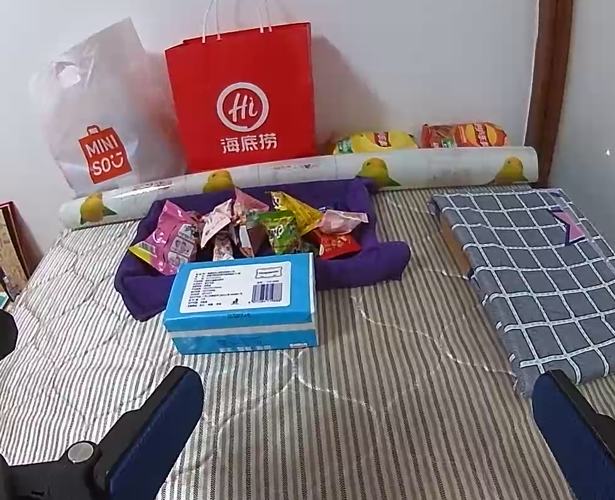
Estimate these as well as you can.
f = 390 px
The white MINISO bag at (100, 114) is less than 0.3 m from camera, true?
no
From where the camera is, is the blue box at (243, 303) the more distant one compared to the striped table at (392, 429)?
yes
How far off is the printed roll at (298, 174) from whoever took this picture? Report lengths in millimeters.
598 mm
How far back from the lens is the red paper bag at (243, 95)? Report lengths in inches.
22.3 in
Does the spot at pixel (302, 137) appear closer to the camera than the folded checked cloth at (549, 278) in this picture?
no
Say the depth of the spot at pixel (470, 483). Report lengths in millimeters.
254 mm
